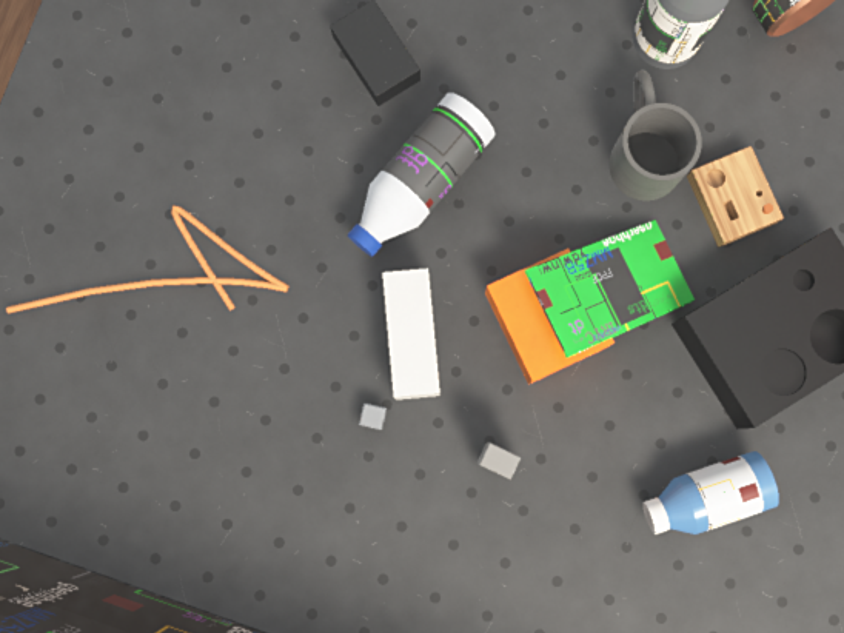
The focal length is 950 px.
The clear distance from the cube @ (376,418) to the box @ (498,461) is 93 mm.
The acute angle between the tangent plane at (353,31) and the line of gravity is 90°.
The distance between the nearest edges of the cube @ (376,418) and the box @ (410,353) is 12 mm.
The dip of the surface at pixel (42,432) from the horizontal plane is 0°.
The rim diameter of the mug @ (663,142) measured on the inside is 61 mm.
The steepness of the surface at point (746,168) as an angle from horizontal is 0°.
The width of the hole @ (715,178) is 19 mm.
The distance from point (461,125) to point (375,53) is 117 mm.
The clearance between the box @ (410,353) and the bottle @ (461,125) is 22 mm.
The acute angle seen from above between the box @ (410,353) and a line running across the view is 85°.
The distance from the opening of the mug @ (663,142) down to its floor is 65 mm.
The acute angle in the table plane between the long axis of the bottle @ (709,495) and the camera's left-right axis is 18°.
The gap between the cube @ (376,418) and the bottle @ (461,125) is 134 mm.
